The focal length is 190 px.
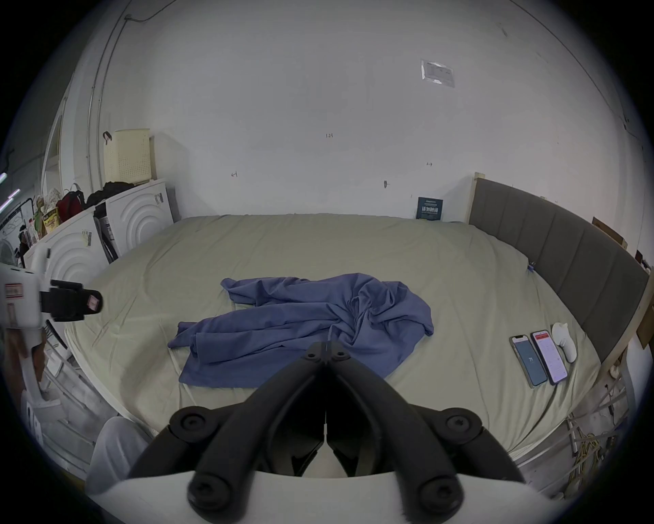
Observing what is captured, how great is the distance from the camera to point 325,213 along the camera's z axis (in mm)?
1122

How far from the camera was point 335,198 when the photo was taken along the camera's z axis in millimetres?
1157

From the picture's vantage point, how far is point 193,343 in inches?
11.58

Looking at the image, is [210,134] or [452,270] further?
[210,134]

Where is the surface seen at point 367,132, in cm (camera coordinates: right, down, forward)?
(23.1, -75.0, 94.4)

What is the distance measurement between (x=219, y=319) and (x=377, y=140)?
1.150 metres

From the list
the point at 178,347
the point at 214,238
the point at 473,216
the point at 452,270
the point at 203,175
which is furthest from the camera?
the point at 203,175

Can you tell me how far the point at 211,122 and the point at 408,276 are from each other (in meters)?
1.500

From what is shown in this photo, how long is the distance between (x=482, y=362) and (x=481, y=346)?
4.1 cm

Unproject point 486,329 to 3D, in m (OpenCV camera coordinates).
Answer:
(0.370, 0.155, 0.333)

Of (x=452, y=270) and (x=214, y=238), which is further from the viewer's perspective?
(x=214, y=238)

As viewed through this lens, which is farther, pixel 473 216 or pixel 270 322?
pixel 473 216

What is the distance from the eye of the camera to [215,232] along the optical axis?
0.863 meters

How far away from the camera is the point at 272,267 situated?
57.5 cm

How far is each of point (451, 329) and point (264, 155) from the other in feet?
4.175

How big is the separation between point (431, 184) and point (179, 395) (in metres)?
1.425

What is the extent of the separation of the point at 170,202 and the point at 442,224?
205.3 cm

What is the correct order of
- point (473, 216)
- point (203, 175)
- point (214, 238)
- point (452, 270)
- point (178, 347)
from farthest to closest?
point (203, 175) → point (473, 216) → point (214, 238) → point (452, 270) → point (178, 347)

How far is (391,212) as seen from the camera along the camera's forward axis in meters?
1.160

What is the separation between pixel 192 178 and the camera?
1155mm

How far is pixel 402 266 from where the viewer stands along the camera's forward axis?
0.572 m

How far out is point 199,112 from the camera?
35.55 inches

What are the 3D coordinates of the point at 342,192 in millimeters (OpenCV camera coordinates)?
(96, -429, 1136)
